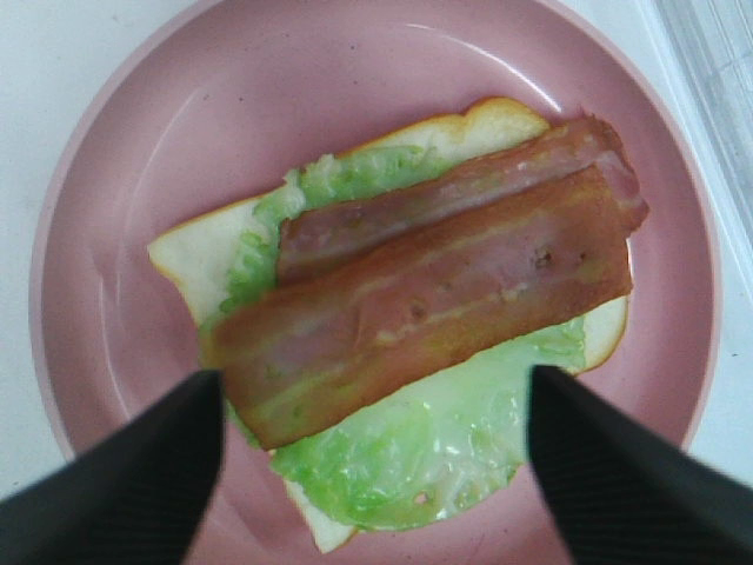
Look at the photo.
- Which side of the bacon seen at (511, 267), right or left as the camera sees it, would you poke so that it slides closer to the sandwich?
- Right
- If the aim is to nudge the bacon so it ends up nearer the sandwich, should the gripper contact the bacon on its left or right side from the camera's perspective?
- Right
